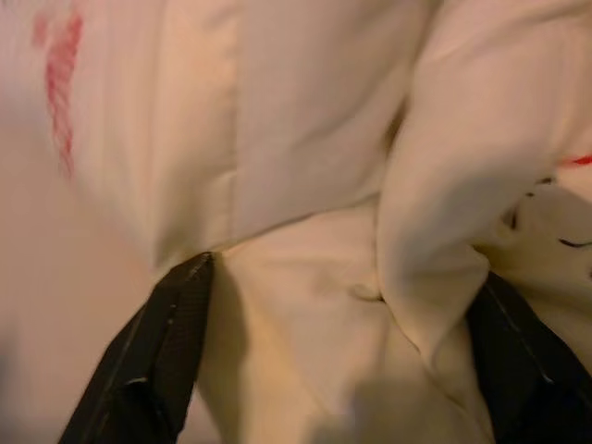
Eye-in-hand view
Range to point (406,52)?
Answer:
Roughly 7.9 cm.
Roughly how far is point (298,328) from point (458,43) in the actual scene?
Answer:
Roughly 6.9 cm.
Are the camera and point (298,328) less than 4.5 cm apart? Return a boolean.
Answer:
False
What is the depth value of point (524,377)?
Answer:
Roughly 7.3 cm.
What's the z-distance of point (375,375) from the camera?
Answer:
Roughly 8.3 cm.
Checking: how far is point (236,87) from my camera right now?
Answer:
Roughly 8.5 cm.
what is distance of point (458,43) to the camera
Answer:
Roughly 7.1 cm.
